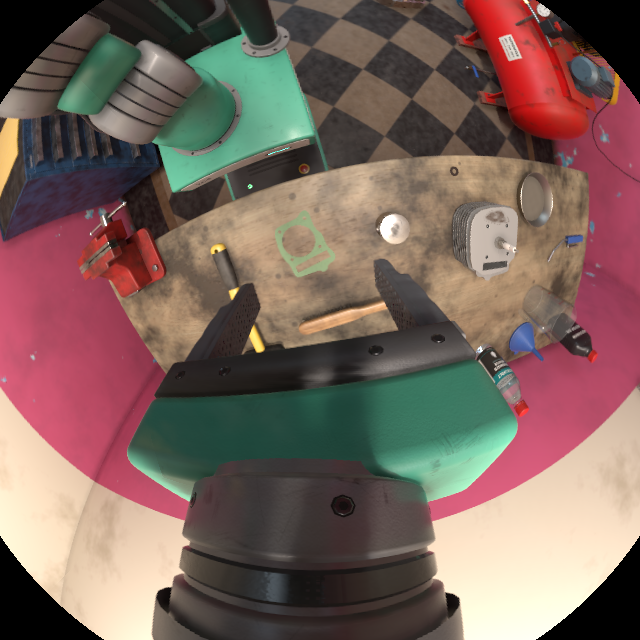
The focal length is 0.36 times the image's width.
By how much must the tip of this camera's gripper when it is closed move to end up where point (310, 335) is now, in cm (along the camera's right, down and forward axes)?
(-1.8, 6.6, 36.9)

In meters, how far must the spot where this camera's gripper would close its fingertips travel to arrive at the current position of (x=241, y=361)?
0.117

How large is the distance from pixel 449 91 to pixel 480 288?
1375 mm

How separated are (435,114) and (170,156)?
141.7cm

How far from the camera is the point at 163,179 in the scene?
1039 mm

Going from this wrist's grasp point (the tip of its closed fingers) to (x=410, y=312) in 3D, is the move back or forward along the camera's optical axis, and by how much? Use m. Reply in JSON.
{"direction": "back", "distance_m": 0.081}

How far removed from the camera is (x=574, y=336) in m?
0.420

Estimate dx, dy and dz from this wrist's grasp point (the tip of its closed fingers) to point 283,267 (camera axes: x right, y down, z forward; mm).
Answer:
(-70, -79, 281)

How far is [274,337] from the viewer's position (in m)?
0.556

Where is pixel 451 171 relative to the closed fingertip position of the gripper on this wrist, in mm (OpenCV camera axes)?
(268, -269, 164)

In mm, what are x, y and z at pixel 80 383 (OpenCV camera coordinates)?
(-1148, 304, 659)

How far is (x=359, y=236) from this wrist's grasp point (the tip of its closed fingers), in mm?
293

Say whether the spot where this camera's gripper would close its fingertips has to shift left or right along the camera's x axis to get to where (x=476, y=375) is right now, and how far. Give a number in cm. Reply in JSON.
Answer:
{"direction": "right", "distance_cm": 4.5}

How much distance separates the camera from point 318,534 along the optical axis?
0.95 inches

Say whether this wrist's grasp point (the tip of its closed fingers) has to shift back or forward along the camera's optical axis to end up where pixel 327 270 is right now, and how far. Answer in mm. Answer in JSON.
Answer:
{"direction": "forward", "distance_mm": 285}

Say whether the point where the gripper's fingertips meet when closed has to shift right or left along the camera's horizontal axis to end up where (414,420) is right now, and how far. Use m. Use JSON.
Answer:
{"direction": "right", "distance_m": 0.025}

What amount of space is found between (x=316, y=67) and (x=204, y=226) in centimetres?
126.0
